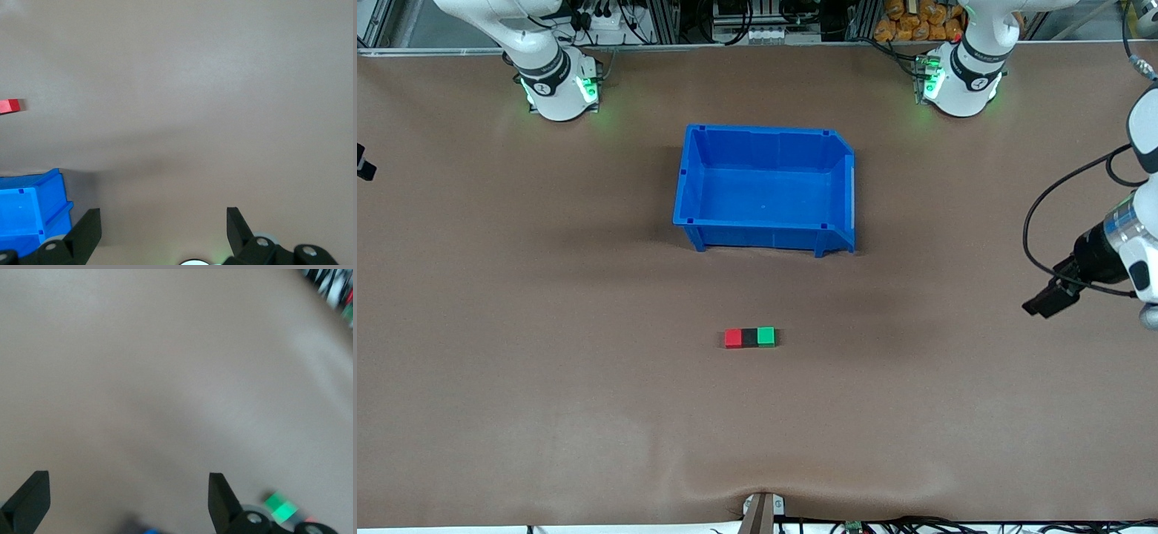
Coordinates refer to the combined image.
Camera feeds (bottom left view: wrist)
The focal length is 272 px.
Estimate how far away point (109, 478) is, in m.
0.52
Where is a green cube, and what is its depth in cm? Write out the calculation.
Location: (281, 507)
Endpoints: (271, 514), (287, 499)
Apparent span = √((287 − 271)² + (514 − 499)²) = 22 px
Actual span ≈ 4.5 cm
Depth = focal length × actual span ÷ apparent span = 272 × 4.5 ÷ 22 = 55.6 cm
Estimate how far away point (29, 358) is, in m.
0.46
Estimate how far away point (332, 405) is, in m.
0.54
